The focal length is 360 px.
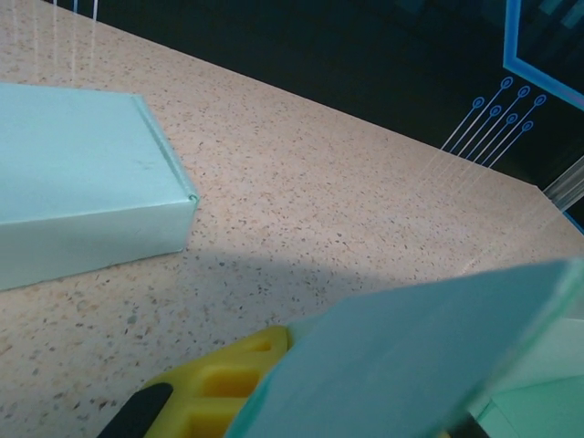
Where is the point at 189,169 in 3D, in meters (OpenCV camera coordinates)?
(-0.078, -0.038, 0.271)

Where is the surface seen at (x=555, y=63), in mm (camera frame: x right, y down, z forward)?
(368, -217, 492)

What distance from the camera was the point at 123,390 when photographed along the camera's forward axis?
0.150 meters

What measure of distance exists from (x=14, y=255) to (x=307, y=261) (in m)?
0.167

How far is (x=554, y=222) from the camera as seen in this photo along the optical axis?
1.816 ft

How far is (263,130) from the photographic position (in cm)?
36.3

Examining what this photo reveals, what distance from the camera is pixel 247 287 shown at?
0.216 meters

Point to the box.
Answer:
[429, 356]

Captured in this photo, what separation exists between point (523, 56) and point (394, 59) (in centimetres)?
18.4

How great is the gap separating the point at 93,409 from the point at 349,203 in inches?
9.86

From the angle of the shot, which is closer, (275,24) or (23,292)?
(23,292)

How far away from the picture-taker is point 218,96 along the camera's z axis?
1.234ft

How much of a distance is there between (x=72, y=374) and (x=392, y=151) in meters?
0.425

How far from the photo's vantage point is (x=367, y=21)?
0.421 metres

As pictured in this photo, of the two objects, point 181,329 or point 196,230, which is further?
point 196,230

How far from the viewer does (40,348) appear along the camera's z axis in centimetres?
14.8

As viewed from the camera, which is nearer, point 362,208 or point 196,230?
point 196,230

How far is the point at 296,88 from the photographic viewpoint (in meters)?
0.465
